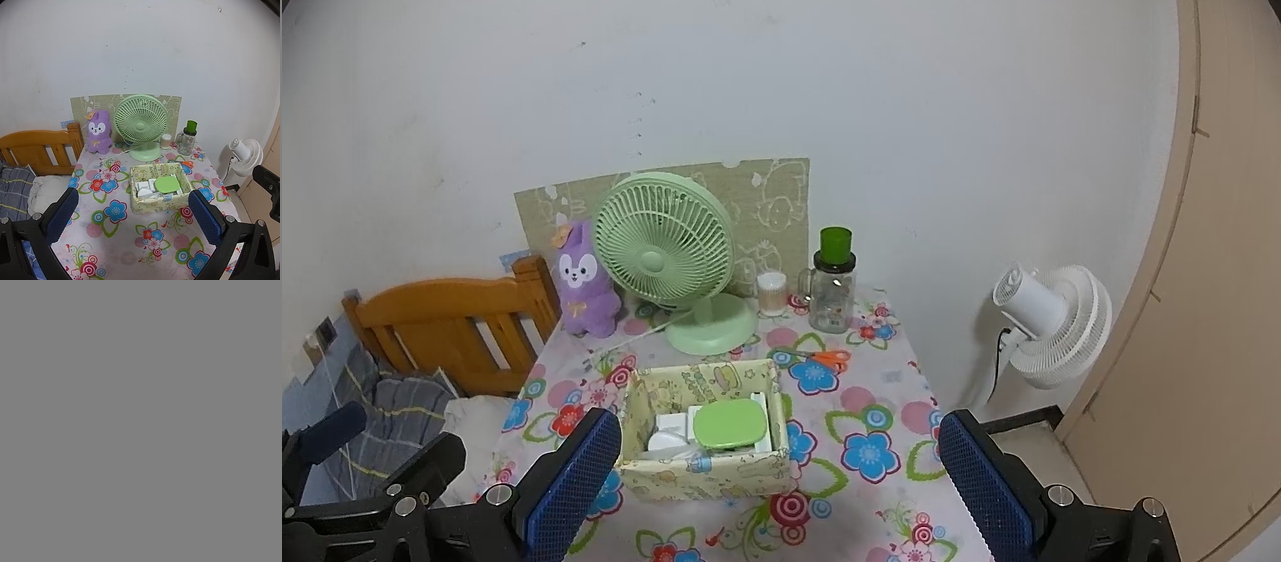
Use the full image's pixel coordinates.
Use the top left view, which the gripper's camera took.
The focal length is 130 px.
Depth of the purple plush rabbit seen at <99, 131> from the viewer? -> Around 63.4 centimetres.
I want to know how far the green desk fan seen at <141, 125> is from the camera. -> I'd estimate 49.3 centimetres.
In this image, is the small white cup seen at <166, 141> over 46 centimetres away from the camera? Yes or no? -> yes
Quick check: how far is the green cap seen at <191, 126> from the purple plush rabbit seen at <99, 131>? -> Estimated: 45.4 centimetres.
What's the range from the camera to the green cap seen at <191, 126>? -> The green cap seen at <191, 126> sits about 61.1 centimetres away.
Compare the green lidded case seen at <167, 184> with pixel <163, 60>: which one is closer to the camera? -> The green lidded case seen at <167, 184>, it seems.
